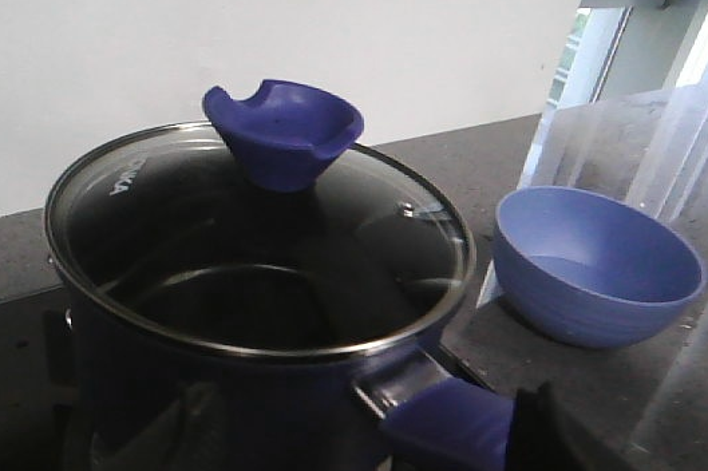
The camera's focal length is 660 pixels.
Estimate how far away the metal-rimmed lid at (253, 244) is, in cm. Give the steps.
Actual span: about 15.8 cm
Opposite edges: (46, 213), (467, 276)
Span in pixels = sqrt((467 - 46)^2 + (276 - 213)^2) = 426 px
Distance from the camera = focal length * actual span / span in pixels = 660 * 15.8 / 426 = 24.5 cm
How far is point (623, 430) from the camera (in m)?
0.414
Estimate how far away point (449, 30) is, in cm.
66.5
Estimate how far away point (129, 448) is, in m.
0.086
